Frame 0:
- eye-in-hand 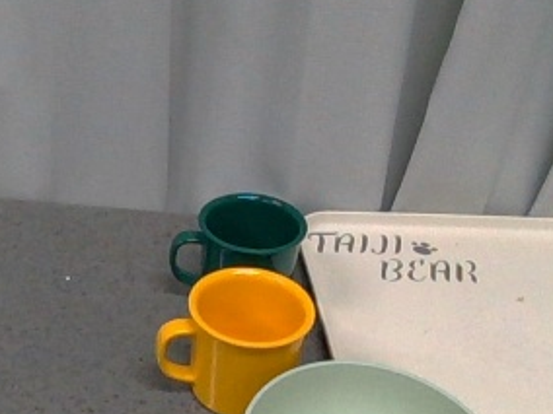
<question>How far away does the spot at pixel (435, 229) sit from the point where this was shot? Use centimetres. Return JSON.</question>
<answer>{"answer_cm": 70.8}</answer>
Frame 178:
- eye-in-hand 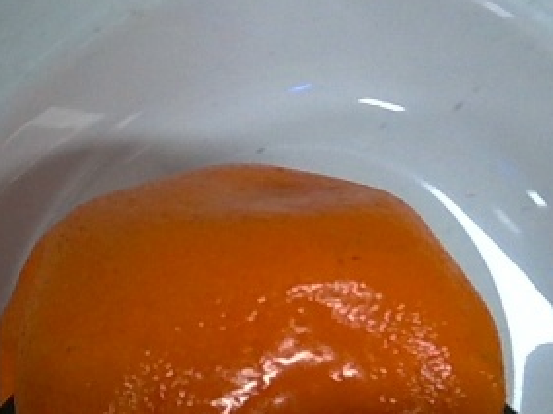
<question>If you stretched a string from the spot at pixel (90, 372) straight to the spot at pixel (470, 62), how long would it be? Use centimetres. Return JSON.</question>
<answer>{"answer_cm": 11.0}</answer>
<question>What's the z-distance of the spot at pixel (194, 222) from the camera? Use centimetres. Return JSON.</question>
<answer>{"answer_cm": 8.4}</answer>
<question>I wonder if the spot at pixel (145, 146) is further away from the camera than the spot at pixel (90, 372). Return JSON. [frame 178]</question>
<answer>{"answer": true}</answer>
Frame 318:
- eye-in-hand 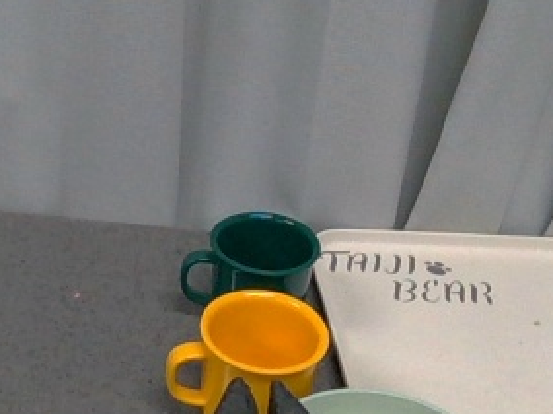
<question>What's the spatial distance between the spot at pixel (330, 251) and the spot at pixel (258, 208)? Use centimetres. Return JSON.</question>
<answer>{"answer_cm": 7.2}</answer>
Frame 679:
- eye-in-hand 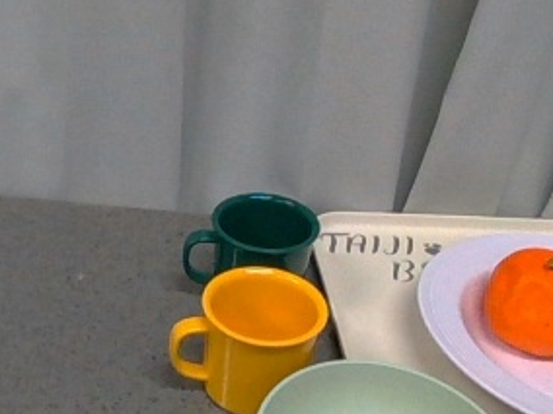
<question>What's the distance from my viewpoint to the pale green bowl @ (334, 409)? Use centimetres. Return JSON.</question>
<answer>{"answer_cm": 44.9}</answer>
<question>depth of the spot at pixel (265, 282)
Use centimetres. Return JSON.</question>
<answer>{"answer_cm": 50.3}</answer>
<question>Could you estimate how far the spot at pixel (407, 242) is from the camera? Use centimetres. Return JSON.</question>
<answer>{"answer_cm": 68.9}</answer>
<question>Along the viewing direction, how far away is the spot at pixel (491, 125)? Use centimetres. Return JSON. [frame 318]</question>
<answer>{"answer_cm": 64.7}</answer>
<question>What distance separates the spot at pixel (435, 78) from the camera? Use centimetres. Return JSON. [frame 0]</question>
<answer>{"answer_cm": 66.3}</answer>
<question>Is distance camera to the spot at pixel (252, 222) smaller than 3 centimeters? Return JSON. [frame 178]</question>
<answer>{"answer": false}</answer>
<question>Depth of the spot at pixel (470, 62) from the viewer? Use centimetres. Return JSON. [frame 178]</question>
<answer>{"answer_cm": 15.8}</answer>
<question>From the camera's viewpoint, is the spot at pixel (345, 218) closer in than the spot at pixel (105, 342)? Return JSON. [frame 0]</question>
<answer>{"answer": false}</answer>
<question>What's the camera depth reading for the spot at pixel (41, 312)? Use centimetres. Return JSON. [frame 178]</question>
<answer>{"answer_cm": 8.1}</answer>
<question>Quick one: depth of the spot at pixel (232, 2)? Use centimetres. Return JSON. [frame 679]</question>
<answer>{"answer_cm": 61.5}</answer>
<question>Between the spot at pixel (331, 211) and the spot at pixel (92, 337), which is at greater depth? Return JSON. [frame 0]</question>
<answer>{"answer": "spot at pixel (331, 211)"}</answer>
